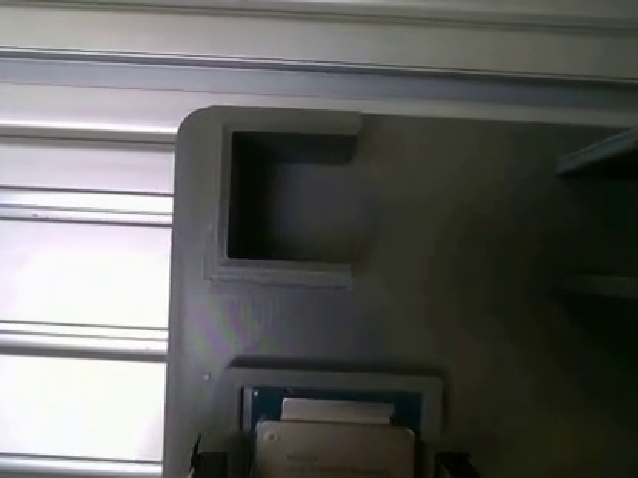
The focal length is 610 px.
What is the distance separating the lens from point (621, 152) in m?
0.147

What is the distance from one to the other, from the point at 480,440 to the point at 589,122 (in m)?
0.098

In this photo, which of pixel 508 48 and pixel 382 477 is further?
pixel 508 48

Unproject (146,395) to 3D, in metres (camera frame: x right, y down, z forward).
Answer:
(-0.051, 0.046, 0.174)

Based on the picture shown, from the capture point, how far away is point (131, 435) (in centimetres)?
17.3

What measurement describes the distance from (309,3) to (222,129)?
0.068 m

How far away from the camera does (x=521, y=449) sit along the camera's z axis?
0.172 metres

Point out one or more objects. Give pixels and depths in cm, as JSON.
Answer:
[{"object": "grey holder", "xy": [452, 266], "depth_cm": 17.3}]

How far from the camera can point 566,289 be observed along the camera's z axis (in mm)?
172

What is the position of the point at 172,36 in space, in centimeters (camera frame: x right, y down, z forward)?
(-4.3, -5.9, 17.9)

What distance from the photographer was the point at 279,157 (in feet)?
0.541

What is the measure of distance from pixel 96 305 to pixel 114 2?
0.292ft

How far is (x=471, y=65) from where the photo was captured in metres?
0.183

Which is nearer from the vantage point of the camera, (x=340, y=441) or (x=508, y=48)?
(x=340, y=441)

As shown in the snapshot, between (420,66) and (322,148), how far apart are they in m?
0.050

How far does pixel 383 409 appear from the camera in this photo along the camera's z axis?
15.9 cm

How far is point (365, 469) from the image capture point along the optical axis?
0.507 feet
